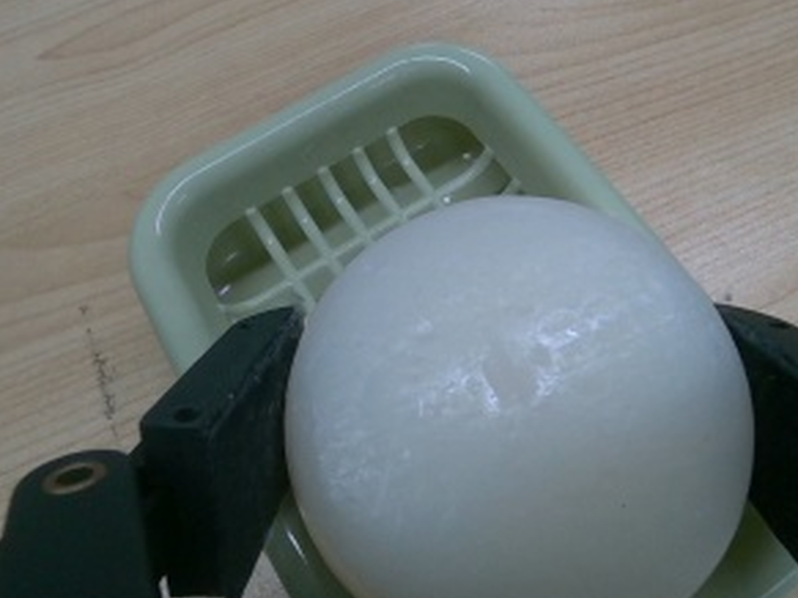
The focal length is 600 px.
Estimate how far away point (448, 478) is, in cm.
6.8
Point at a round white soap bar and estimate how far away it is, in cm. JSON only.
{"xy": [519, 401], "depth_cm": 6.9}
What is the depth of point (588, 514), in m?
0.067
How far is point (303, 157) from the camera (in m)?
0.124
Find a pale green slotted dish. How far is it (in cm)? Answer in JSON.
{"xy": [420, 135], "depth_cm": 13.3}
